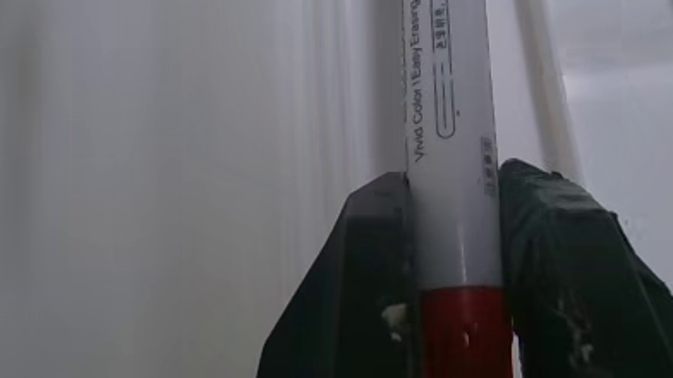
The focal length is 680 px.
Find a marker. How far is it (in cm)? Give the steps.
Position in the image: (445, 40)
Opposite edges: (407, 149), (494, 143)
Apparent size = √((494 - 407)² + (149 - 143)²) = 87 px
Real size ≈ 1.3 cm
Distance from the camera = focal length × real size / apparent size = 680 × 1.3 / 87 = 10.2 cm
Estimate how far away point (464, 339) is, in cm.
8.6
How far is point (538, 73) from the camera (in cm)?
15.7
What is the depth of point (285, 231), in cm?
15.0
